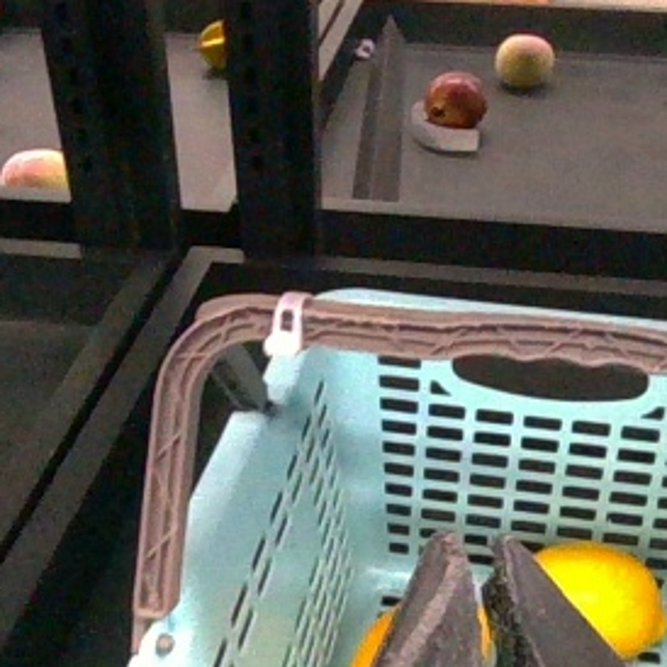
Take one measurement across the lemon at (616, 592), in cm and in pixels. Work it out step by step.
True size ≈ 6.9 cm
Opposite edges: (572, 543), (658, 640)
Apparent size = sqrt((658 - 572)^2 + (640 - 543)^2) = 130 px
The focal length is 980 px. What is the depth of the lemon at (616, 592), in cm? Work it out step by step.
Depth = focal length * true size / apparent size = 980 * 6.9 / 130 = 52.0 cm
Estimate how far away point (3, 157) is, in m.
1.164
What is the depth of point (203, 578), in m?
0.367
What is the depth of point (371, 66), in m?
1.459
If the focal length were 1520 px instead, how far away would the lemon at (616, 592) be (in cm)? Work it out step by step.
Depth = focal length * true size / apparent size = 1520 * 6.9 / 130 = 80.7 cm
